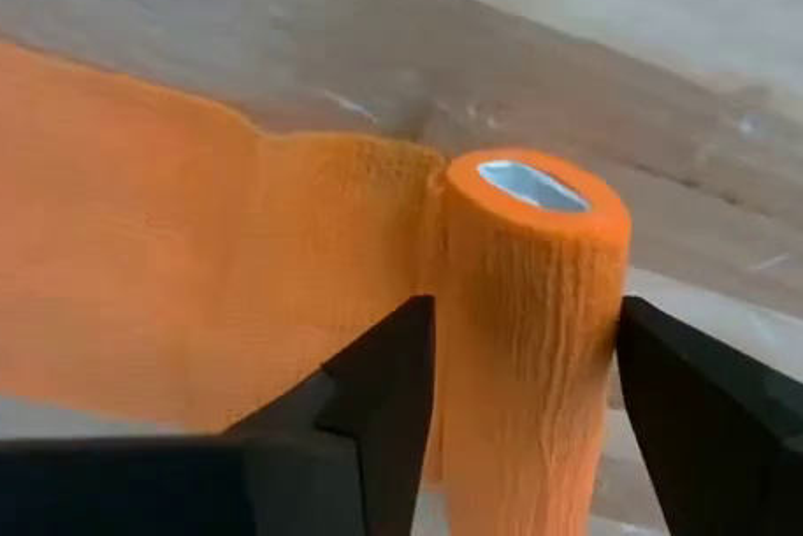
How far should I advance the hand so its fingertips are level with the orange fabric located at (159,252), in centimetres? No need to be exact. 3
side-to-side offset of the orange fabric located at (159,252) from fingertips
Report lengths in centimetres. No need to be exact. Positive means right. -9
